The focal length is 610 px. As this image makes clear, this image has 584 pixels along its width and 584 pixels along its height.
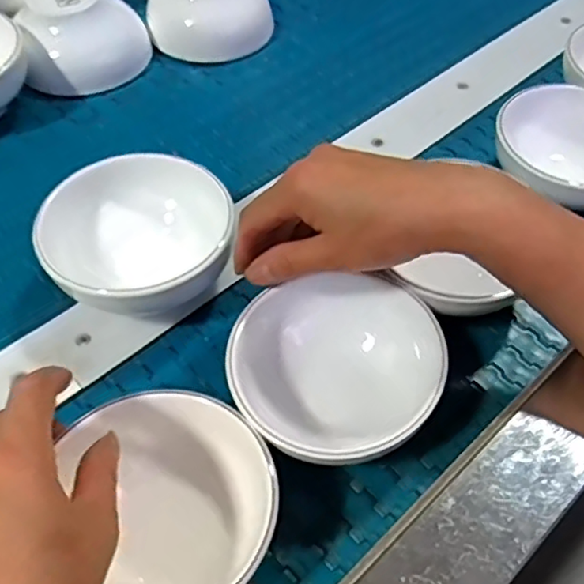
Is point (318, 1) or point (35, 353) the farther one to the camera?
point (318, 1)

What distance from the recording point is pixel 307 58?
22.87 inches

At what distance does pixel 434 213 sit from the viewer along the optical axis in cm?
28.4

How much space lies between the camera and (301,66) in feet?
1.884

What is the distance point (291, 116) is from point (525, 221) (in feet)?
0.981

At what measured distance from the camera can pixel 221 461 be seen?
1.067 feet

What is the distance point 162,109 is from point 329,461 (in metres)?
0.353

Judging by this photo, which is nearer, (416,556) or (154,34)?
(416,556)

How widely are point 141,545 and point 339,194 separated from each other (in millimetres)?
202

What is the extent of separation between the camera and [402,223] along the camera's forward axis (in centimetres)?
29.0

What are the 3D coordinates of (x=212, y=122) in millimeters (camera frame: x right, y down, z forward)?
(-63, -138, 530)

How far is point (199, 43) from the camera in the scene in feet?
1.885

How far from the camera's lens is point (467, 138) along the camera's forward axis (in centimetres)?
50.5

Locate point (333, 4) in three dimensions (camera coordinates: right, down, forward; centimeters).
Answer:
(4.4, -27.9, 62.4)

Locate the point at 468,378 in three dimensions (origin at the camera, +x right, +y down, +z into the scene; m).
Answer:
(0.112, 0.055, 0.375)

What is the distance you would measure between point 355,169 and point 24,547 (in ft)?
0.693

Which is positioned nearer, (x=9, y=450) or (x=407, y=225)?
(x=9, y=450)

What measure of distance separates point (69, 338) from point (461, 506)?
0.258 meters

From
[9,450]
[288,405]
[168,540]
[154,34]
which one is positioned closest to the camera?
[9,450]

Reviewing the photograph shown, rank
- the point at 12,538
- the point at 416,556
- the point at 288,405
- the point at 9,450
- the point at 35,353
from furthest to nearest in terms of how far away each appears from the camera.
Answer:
the point at 35,353 → the point at 288,405 → the point at 416,556 → the point at 9,450 → the point at 12,538

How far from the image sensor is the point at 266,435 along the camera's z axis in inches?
11.93

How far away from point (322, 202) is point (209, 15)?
33.8 cm

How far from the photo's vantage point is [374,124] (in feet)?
1.693
